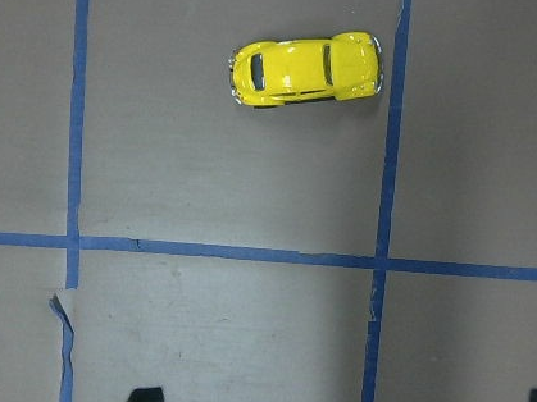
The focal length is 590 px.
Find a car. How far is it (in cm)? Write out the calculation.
Pixel: (305, 72)
Opposite edges: (231, 78), (380, 63)
Apparent size = √((380 − 231)² + (78 − 63)²) = 150 px
Real size ≈ 10.9 cm
Depth = focal length × real size ÷ apparent size = 590 × 10.9 ÷ 150 = 42.9 cm
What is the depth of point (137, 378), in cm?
48.8
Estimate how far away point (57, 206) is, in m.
0.471
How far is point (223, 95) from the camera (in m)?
0.459
